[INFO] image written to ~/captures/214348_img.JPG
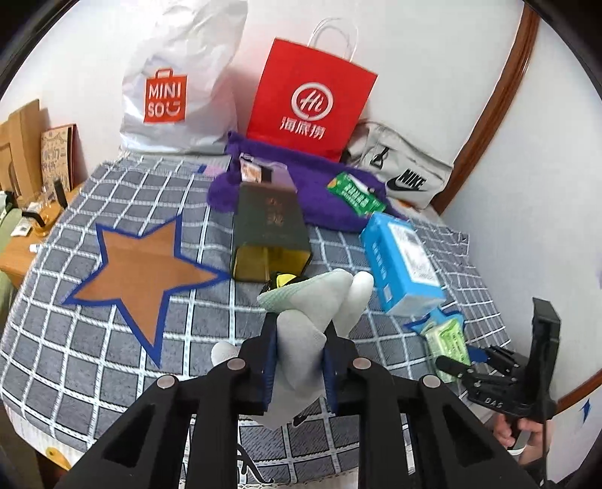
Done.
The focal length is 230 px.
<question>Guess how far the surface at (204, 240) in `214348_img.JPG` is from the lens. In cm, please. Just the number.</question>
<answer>27.4</answer>
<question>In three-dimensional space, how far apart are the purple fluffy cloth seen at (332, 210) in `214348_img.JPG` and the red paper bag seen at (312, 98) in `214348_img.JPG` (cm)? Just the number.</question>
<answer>25.6</answer>
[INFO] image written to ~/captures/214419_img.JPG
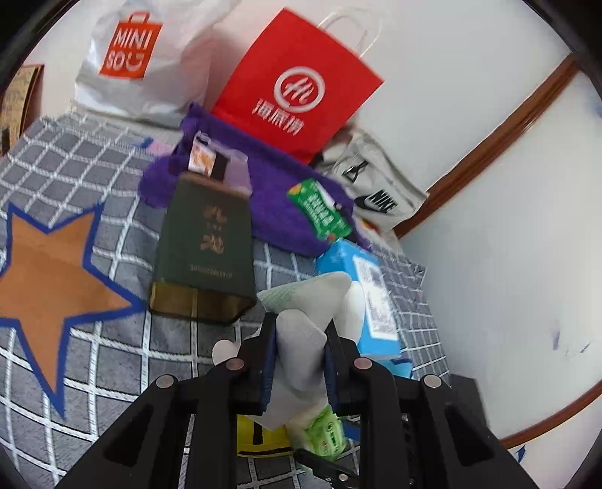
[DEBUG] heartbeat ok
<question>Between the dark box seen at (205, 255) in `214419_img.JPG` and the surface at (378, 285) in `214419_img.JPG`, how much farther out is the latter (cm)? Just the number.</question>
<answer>14.7</answer>
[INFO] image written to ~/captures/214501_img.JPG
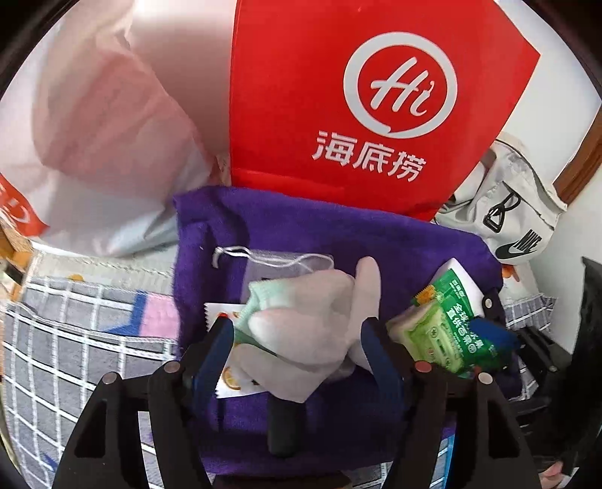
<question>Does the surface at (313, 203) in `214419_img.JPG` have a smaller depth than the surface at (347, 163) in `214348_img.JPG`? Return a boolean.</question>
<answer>true</answer>
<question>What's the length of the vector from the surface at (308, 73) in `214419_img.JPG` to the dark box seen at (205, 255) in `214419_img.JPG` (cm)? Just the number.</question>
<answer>34.7</answer>
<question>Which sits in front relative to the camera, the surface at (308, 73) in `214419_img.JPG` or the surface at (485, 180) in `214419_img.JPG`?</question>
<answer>surface at (308, 73) in `214419_img.JPG`</answer>
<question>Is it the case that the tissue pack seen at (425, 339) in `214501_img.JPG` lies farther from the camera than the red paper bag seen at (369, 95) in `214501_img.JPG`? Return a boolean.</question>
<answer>true</answer>
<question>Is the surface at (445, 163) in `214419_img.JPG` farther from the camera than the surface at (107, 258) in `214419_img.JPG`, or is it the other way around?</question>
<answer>surface at (445, 163) in `214419_img.JPG`</answer>
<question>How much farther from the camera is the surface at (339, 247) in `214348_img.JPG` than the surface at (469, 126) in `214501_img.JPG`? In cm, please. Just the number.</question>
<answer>23.0</answer>
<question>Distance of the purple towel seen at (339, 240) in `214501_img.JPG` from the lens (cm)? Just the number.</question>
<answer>21.7</answer>
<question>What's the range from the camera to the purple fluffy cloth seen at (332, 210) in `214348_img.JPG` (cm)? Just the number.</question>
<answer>35.5</answer>
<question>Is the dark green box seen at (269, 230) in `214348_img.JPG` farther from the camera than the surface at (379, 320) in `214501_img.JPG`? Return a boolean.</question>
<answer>true</answer>
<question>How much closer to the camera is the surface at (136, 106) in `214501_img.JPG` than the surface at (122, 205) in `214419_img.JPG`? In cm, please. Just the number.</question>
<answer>9.6</answer>
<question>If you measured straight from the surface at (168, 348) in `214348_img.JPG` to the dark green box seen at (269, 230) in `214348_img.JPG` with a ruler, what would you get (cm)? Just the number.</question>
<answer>15.6</answer>
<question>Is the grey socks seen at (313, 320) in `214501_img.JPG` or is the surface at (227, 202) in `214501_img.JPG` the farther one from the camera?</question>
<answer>surface at (227, 202) in `214501_img.JPG`</answer>
